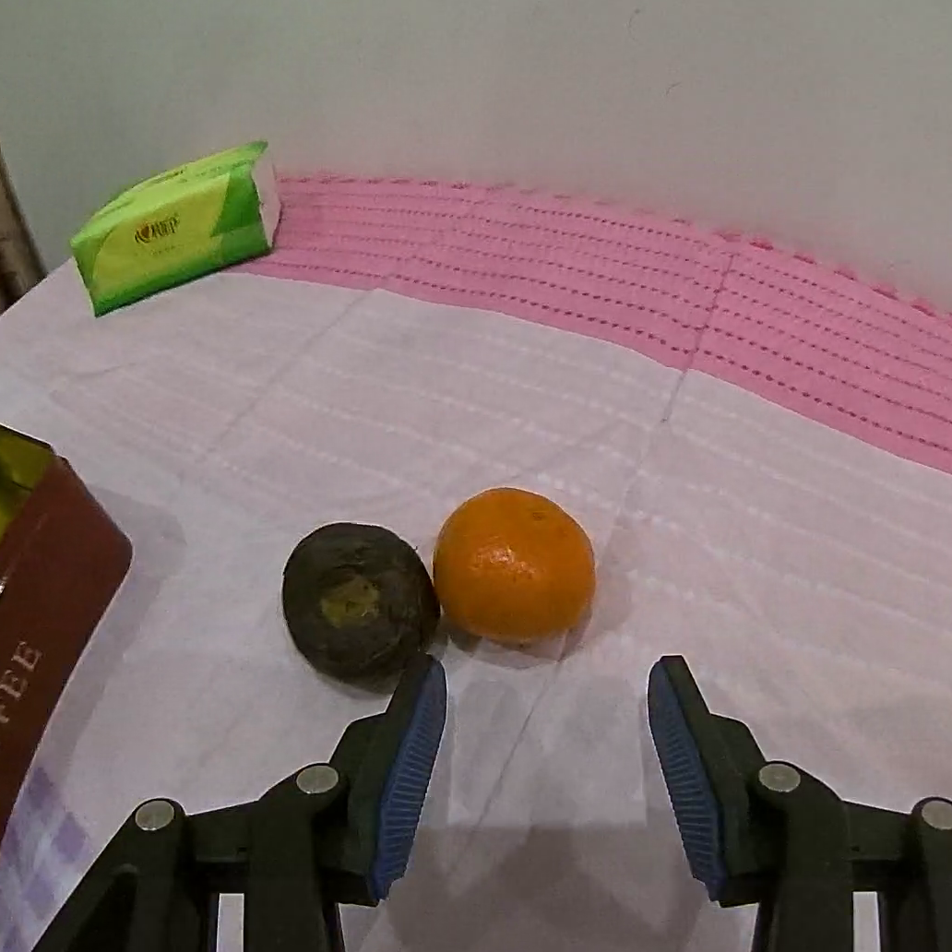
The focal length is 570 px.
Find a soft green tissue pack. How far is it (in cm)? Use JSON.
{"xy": [208, 215], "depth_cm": 25.5}
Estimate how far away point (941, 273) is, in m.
0.246
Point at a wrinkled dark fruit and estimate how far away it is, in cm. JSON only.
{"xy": [362, 606], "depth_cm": 12.4}
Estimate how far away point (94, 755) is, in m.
0.116
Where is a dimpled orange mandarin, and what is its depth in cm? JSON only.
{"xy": [515, 565], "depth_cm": 12.4}
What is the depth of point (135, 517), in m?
0.169
